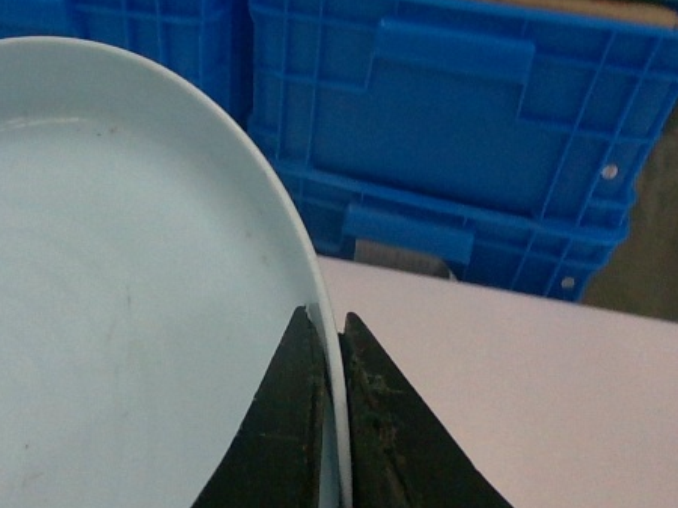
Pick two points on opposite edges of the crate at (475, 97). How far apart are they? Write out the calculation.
True span ≈ 29.0 cm
Endpoints: (255, 72), (665, 119)
Apparent span = √((665 − 255)² + (119 − 72)²) = 413 px
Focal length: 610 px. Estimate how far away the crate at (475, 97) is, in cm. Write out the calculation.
Distance = focal length × true span ÷ apparent span = 610 × 29.0 ÷ 413 = 42.8 cm
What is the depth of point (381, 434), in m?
0.07
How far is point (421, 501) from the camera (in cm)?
6.3
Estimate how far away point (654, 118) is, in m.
0.41
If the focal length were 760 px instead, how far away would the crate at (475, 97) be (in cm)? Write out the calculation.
Distance = focal length × true span ÷ apparent span = 760 × 29.0 ÷ 413 = 53.4 cm
